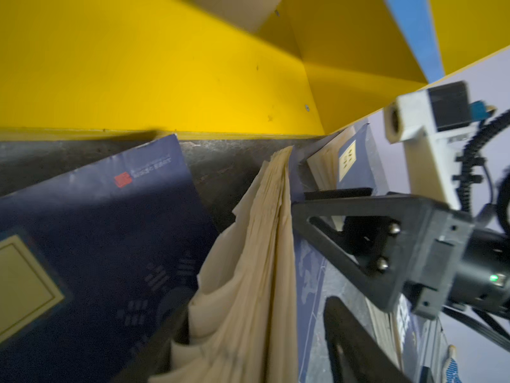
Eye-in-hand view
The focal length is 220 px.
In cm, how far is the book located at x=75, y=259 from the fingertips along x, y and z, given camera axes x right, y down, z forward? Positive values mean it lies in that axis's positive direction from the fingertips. (-7.7, -2.2, -0.2)
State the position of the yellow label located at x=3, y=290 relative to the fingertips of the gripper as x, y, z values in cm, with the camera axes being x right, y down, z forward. (-9.1, -1.7, -1.7)
